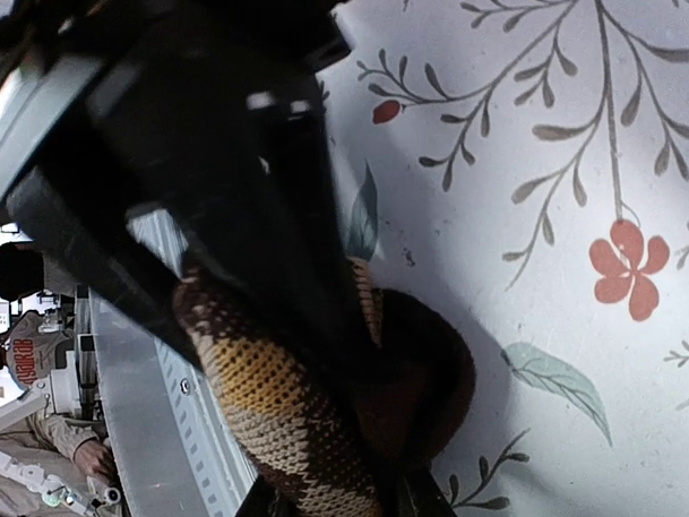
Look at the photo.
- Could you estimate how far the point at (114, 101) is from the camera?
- Looks like 46 mm.
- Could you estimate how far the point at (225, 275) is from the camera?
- Looks like 64 mm.
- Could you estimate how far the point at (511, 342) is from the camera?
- Looks like 79 mm.
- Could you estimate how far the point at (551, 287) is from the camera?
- Looks like 73 mm.
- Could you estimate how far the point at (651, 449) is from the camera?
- Looks like 53 mm.
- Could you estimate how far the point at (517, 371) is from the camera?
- Looks like 77 mm.
